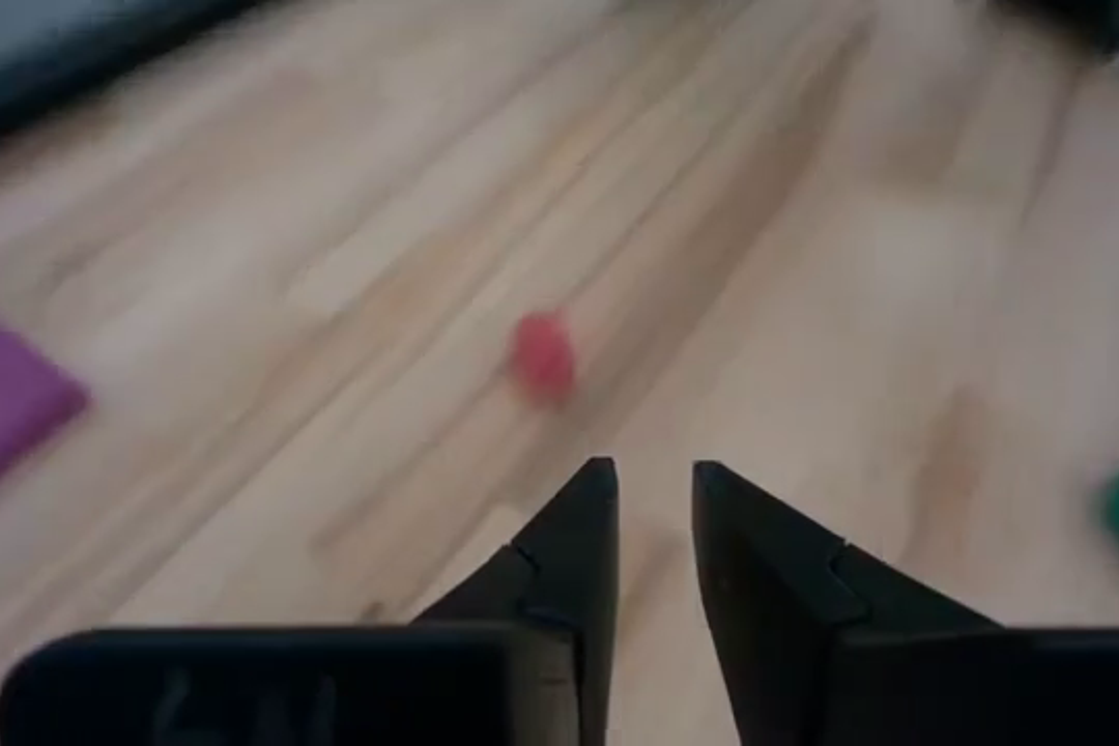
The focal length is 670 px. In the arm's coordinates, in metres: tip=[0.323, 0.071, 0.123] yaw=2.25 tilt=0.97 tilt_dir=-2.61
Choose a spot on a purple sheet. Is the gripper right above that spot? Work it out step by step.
Purple sheet: pixel (1, 396)
Going straight down, the gripper lands at: (543, 664)
Gap right in the picture ≈ -0.185 m
Gap up in the picture ≈ 0.072 m
Picture right, in the arm's axes = (cos(yaw), sin(yaw)) = (cos(2.25), sin(2.25)) = (-0.628, 0.778)
Picture up, in the arm's axes = (-sin(yaw), cos(yaw)) = (-0.778, -0.628)
Move = gap right * picture right + gap up * picture up = -0.185 * (-0.628, 0.778) + 0.072 * (-0.778, -0.628) = (0.060, -0.189) m
New position = tip + move = (0.323, 0.071) + (0.060, -0.189) = (0.383, -0.118) m
Length of the move = sqrt(0.060^2 + (-0.189)^2) = 0.198 m
Lined up (within 0.02 m)? 0.198 >= 0.02, so no
